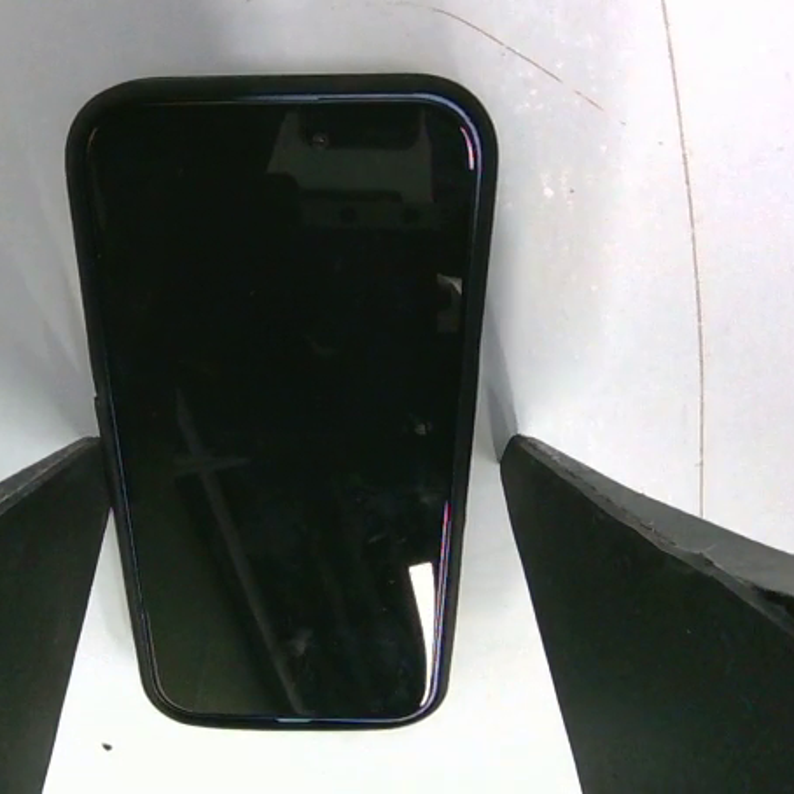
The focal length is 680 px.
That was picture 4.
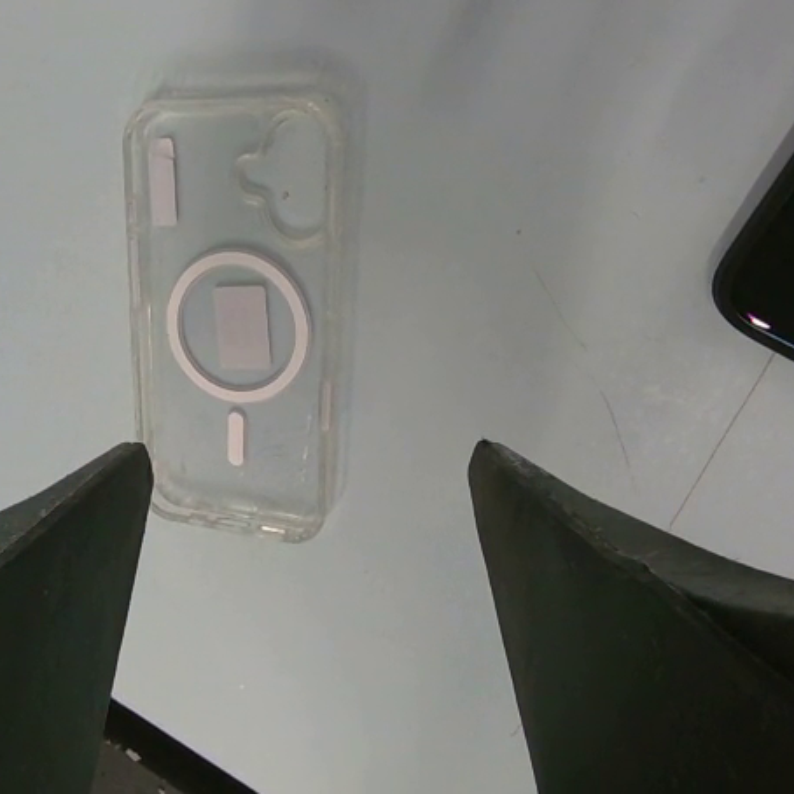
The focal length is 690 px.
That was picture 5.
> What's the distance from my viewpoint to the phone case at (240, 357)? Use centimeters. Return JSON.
{"value_cm": 25.1}
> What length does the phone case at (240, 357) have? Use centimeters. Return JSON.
{"value_cm": 15.8}
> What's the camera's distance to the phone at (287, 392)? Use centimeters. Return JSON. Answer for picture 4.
{"value_cm": 13.7}
